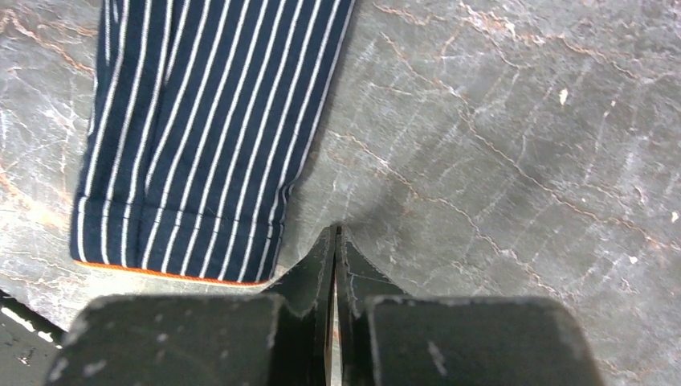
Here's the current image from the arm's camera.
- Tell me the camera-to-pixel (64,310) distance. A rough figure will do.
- In camera coordinates, pixel (64,310) has a depth of 16 cm.
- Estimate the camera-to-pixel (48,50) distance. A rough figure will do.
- From where the picture was taken, pixel (48,50) is about 14 cm away.
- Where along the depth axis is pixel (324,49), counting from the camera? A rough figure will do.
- Pixel (324,49) appears at a camera distance of 14 cm.
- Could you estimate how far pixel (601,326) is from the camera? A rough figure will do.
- The depth of pixel (601,326) is 16 cm.
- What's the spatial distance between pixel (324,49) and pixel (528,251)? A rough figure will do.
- The 3D distance between pixel (324,49) and pixel (528,251) comes to 12 cm.
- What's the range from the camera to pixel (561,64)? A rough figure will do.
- Pixel (561,64) is at a depth of 14 cm.
